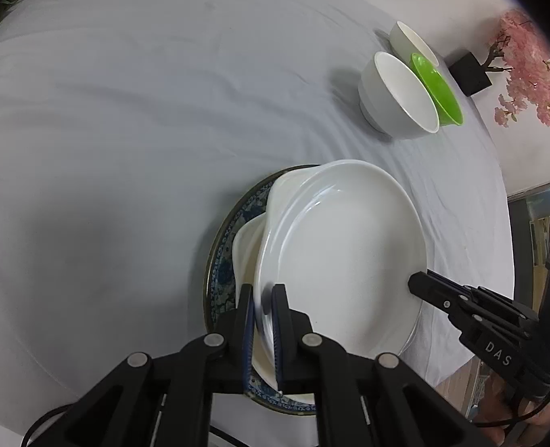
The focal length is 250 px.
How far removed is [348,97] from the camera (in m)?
0.227

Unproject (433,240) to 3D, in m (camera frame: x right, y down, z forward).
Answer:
(0.180, 0.018, 0.239)

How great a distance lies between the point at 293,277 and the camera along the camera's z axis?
133 mm

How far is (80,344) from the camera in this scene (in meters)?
0.095

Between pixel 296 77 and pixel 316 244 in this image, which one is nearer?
pixel 316 244

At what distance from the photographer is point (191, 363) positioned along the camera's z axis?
6.0 cm

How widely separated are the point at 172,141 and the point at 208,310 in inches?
4.16

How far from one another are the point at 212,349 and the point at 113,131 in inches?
5.62

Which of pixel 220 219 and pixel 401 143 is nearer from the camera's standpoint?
pixel 220 219

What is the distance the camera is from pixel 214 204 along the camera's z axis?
5.79 inches

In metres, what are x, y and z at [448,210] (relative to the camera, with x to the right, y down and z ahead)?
(0.230, -0.017, 0.270)

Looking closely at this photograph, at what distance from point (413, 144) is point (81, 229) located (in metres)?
0.335

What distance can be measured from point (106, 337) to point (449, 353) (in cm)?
35.5

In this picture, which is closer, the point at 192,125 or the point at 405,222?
the point at 192,125

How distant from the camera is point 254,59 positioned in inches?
7.36

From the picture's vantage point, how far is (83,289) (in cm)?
10.4

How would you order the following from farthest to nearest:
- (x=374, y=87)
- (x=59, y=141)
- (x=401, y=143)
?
(x=401, y=143)
(x=374, y=87)
(x=59, y=141)

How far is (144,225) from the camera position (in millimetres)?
127

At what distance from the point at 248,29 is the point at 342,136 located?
14.8 cm

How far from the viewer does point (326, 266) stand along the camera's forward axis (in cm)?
14.4

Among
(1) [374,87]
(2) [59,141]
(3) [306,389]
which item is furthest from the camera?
(1) [374,87]

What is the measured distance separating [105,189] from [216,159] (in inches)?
2.89

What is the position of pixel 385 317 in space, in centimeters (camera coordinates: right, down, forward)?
(8.1, 6.7, 15.8)
